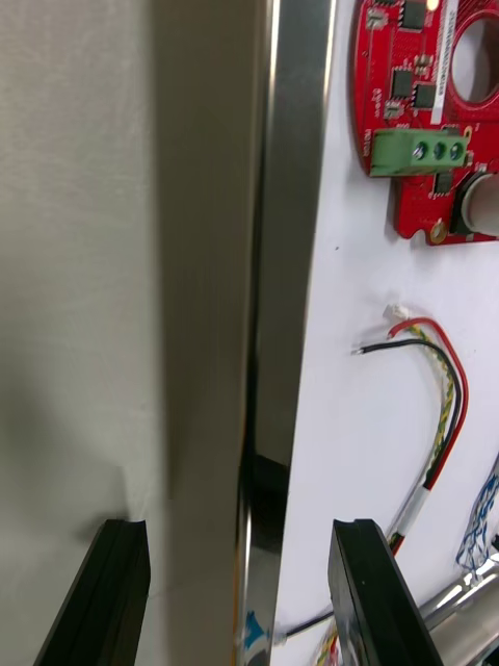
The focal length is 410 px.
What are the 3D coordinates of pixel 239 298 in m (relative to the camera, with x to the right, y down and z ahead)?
(0.000, -0.008, 0.098)

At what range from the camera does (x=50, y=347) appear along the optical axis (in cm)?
8.2

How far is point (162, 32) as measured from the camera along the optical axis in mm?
73

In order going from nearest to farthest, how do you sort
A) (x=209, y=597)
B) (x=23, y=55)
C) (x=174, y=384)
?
(x=23, y=55) < (x=174, y=384) < (x=209, y=597)

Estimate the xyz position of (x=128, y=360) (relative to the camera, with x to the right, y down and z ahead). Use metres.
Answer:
(-0.025, 0.006, 0.092)

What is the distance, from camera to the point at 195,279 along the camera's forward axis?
3.69 inches

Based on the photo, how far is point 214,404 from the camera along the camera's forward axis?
0.11 m

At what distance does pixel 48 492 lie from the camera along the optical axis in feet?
0.31

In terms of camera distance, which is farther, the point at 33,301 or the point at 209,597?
the point at 209,597

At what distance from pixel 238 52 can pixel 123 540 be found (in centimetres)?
10.6

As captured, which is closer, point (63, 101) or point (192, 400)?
point (63, 101)

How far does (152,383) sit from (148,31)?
0.231ft

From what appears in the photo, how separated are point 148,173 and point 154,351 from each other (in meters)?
0.04

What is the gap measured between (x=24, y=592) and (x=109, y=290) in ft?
0.26

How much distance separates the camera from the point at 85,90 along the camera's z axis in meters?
0.07

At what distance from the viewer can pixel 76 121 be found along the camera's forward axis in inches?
2.81

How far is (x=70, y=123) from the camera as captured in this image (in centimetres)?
7.1

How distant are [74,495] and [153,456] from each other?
0.02 meters

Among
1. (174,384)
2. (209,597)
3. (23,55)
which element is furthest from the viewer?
(209,597)

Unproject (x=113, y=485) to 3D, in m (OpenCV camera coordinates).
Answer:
(-0.032, 0.038, 0.102)

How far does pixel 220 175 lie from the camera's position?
0.287 ft
